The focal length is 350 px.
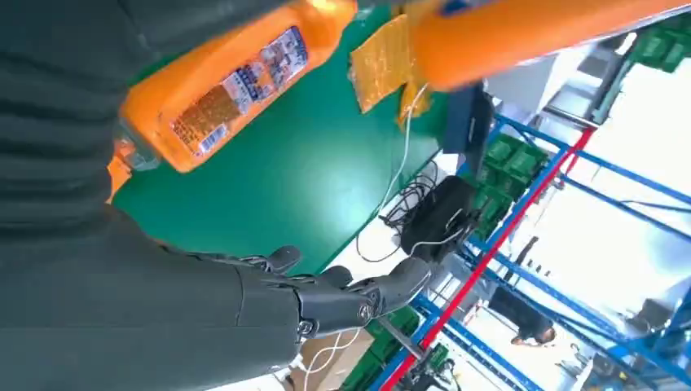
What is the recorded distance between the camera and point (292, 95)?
517 millimetres

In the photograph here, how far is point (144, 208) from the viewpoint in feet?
1.461

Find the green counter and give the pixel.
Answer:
[270, 188]

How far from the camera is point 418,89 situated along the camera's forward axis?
2.358ft

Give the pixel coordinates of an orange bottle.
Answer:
(220,85)
